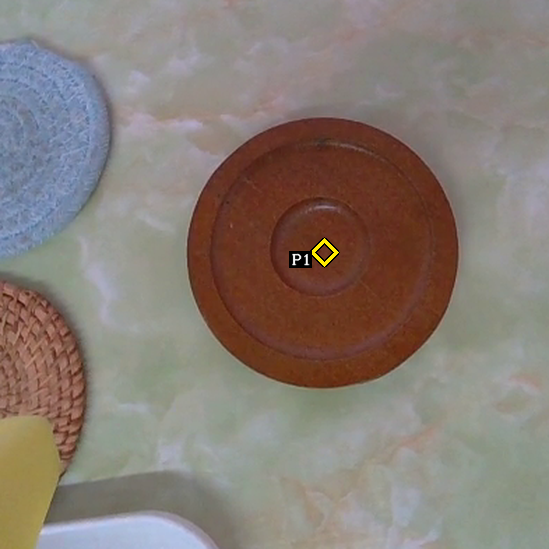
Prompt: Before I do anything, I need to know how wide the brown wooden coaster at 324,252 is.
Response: 10.9 cm or so.

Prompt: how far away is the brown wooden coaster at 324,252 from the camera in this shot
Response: I'd say 22.3 cm.

